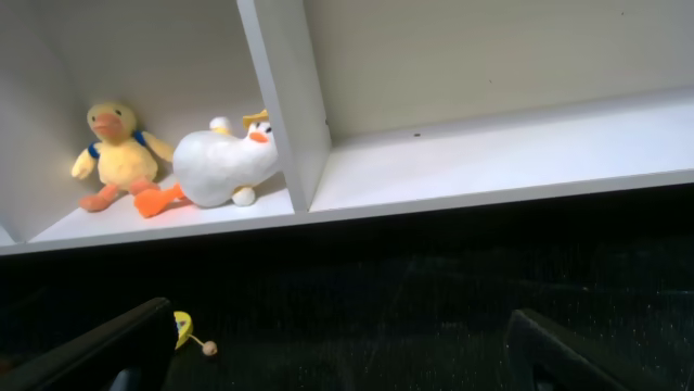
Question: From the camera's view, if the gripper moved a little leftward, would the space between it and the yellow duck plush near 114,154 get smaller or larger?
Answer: smaller

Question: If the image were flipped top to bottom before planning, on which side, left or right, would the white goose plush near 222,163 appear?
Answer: left

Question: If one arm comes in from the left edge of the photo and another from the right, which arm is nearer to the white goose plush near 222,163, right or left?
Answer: left

